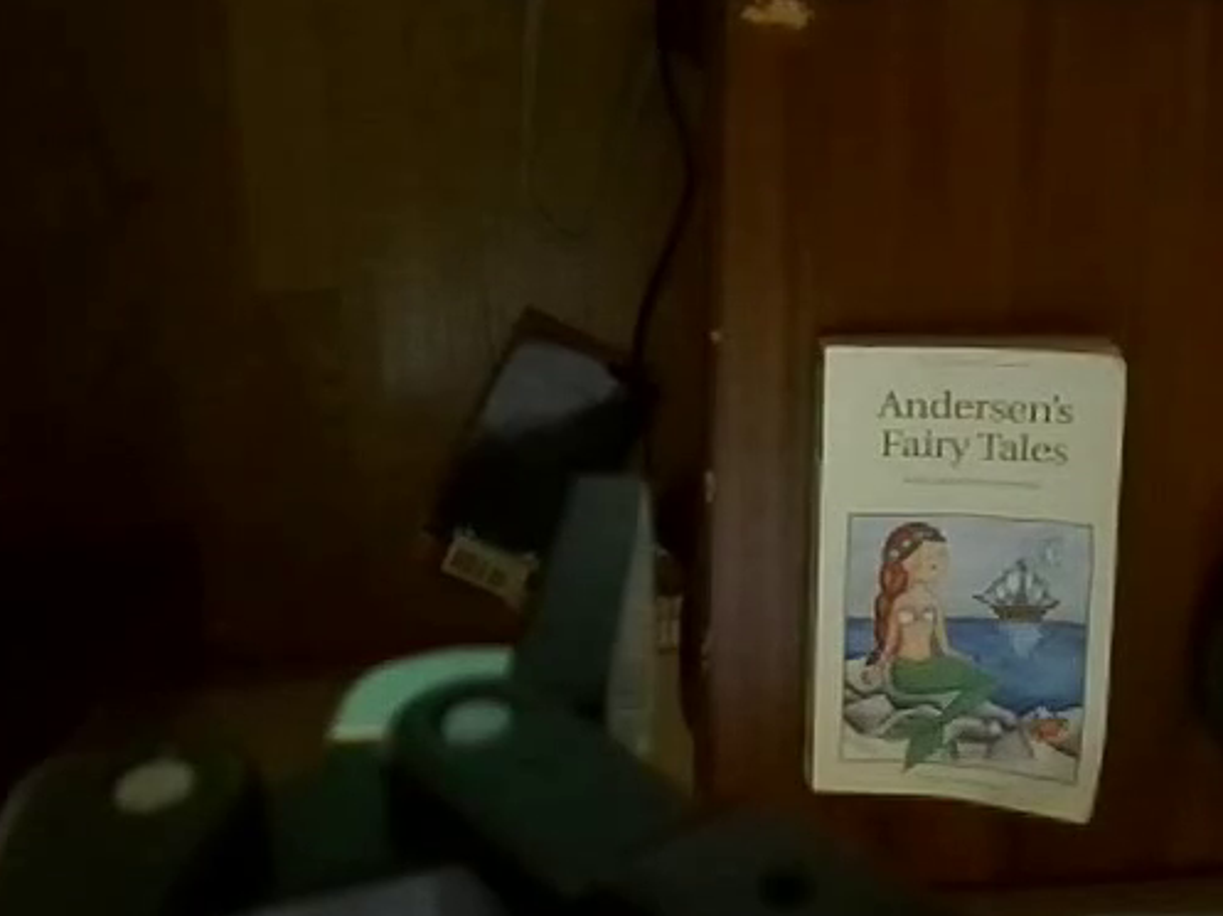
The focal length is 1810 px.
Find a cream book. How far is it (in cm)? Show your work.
Position in the image: (963, 424)
Edge pixels: (952, 795), (975, 345)
Size in pixels = √((975 - 952)² + (795 - 345)²) = 451 px
Physical size ≈ 19.9 cm
Distance = focal length × physical size / size in pixels = 1810 × 19.9 / 451 = 79.9 cm
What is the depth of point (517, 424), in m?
1.281
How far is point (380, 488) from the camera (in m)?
1.287
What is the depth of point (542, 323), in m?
1.281
